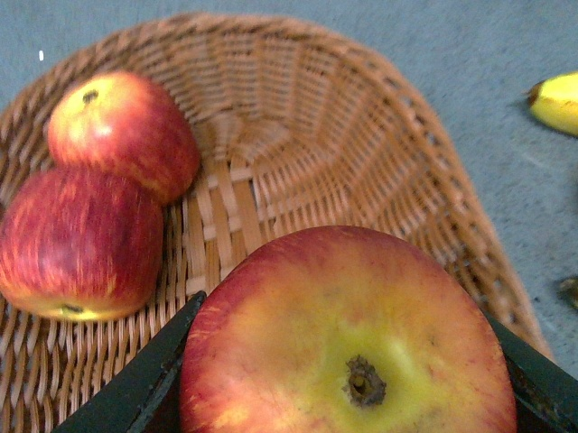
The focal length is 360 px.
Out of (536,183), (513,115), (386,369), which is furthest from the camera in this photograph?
(513,115)

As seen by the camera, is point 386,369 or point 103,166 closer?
point 386,369

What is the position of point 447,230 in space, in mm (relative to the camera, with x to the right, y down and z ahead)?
(67, 4, 152)

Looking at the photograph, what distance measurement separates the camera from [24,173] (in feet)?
0.622

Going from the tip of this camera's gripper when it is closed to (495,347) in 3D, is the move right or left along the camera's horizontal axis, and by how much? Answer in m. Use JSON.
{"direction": "right", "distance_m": 0.032}

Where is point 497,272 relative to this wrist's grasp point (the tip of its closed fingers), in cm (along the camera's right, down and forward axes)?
(6.9, -0.2, 3.3)

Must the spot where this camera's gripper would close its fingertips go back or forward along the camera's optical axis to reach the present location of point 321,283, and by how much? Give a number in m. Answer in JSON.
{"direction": "back", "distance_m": 0.034}

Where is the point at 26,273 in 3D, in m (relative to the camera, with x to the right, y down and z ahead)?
(-0.100, 0.020, 0.136)

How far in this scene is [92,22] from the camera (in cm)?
34.2

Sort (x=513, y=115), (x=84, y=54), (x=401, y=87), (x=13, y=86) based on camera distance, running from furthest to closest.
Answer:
(x=13, y=86) → (x=513, y=115) → (x=84, y=54) → (x=401, y=87)

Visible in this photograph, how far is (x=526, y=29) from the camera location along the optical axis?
1.020ft

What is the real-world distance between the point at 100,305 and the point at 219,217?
83mm

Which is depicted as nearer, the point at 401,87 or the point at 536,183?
the point at 401,87

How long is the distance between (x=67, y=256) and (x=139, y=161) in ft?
0.186

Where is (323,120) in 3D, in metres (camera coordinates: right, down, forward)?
(0.022, -0.064, 0.226)

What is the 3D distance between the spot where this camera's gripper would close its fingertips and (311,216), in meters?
0.114

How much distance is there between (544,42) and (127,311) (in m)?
0.374

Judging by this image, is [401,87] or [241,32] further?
[241,32]

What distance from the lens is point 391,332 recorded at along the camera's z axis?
66 millimetres

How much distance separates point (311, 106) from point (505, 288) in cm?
15.2

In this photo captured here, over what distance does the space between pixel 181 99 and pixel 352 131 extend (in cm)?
11.8

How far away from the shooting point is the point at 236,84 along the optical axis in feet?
0.785

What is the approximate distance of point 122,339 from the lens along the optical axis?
18.2 cm

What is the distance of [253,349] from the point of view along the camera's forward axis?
63mm

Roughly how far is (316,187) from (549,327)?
0.148 m

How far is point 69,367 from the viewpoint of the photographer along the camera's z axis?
0.176 metres

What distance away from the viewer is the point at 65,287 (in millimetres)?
139
